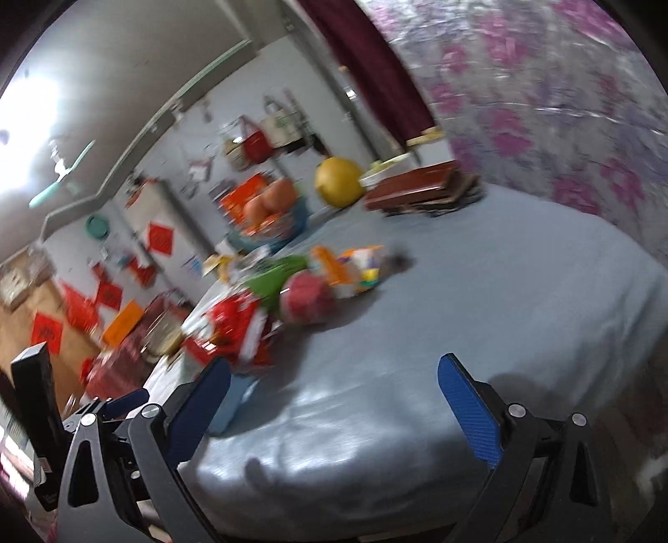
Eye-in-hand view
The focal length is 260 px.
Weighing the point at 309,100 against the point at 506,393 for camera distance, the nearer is the point at 506,393.
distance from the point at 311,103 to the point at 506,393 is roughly 245cm
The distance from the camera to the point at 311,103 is 187cm.
